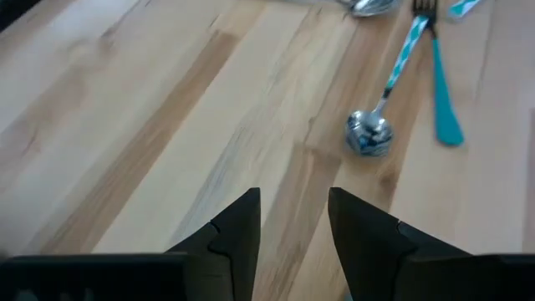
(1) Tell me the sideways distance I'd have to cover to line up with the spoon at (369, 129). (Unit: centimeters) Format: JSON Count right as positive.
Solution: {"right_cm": 6.3}
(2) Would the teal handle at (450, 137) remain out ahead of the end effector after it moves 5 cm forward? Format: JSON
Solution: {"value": true}
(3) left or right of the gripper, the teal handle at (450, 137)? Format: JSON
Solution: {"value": "right"}
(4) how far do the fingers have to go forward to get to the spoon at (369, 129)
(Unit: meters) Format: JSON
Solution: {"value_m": 0.099}
